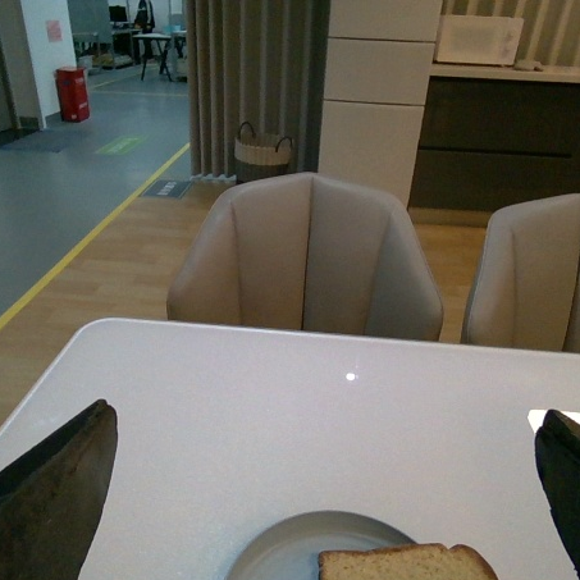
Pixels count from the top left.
Going by the hand-eye camera, the hand must shift toward the bread down.
Measured against the claw, the bread lies right.
From the lens, the bread is about 16 inches away.
